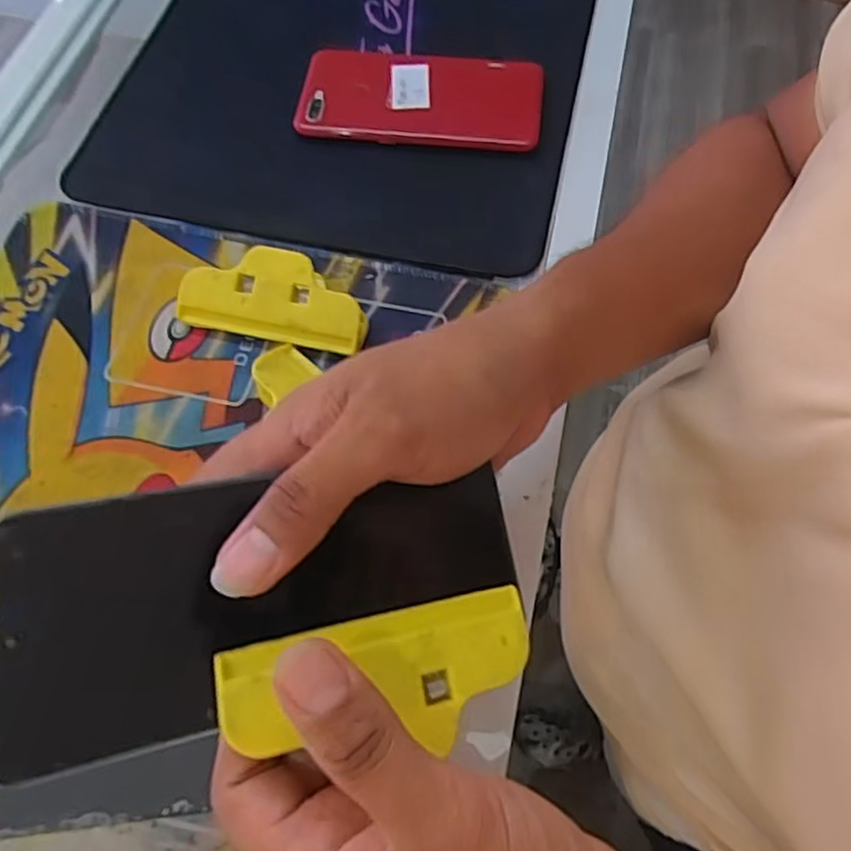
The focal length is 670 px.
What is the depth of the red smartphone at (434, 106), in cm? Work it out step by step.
Edge pixels: (301, 92), (542, 108)
Physical size across the line of sight ≈ 15.6 cm
Size in pixels = sqrt((542 - 301)^2 + (108 - 92)^2) = 242 px
Distance = focal length * physical size / size in pixels = 670 * 15.6 / 242 = 43.2 cm
